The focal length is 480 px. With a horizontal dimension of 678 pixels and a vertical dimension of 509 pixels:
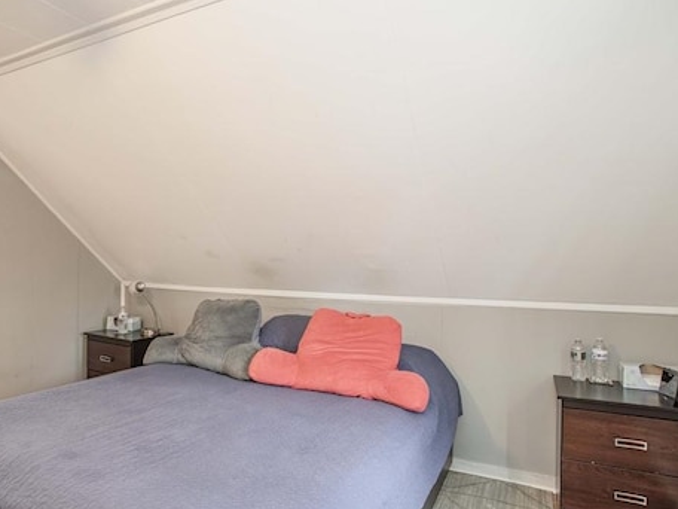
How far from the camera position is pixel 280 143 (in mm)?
2249

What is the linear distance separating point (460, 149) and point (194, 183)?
4.72ft

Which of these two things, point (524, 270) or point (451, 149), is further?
point (524, 270)

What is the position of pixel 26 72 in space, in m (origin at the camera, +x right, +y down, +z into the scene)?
(-1.63, -0.95, 2.37)

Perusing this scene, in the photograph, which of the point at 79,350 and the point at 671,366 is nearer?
the point at 671,366

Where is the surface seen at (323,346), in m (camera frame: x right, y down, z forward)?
(-0.09, 0.47, 2.49)

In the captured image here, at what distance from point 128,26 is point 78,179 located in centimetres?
135

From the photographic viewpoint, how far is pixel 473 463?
9.17 ft

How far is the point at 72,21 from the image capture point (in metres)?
1.94

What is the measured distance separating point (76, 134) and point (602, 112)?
8.40 ft

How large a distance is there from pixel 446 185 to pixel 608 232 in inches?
28.7

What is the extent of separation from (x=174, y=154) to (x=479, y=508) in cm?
234

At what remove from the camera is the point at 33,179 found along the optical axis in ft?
10.2

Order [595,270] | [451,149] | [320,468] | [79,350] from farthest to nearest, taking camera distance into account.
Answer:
[79,350]
[595,270]
[451,149]
[320,468]

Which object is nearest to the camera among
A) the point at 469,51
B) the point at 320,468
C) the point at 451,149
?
the point at 320,468

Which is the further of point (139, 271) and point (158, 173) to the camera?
point (139, 271)

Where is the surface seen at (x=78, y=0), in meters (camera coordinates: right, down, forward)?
(-1.01, -0.98, 1.77)

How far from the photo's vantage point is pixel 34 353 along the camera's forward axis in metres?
3.20

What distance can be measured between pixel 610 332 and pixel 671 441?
576 mm

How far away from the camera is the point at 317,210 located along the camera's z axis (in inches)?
101

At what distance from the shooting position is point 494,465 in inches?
109

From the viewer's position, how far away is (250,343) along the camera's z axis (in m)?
2.69

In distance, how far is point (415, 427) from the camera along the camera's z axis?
1.95 m
